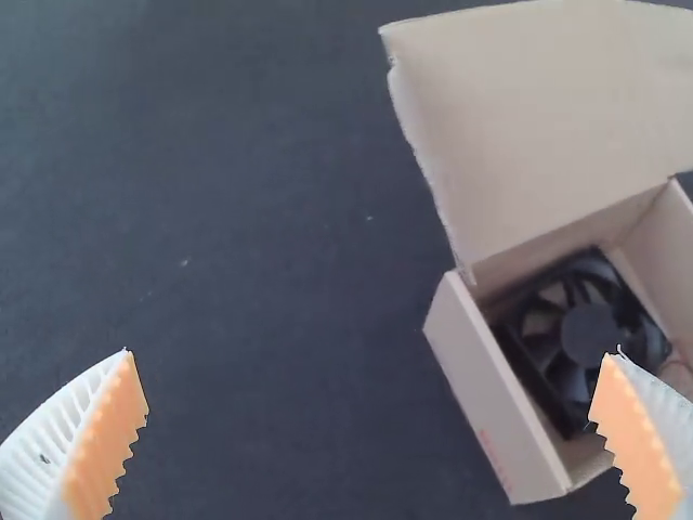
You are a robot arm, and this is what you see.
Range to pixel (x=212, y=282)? Approximately 38.0 cm.
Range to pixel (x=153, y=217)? Approximately 39.7 cm.
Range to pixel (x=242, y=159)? Approximately 42.4 cm.
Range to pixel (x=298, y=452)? Approximately 33.7 cm.
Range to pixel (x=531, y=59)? Approximately 30.2 cm.
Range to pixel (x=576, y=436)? Approximately 34.9 cm.
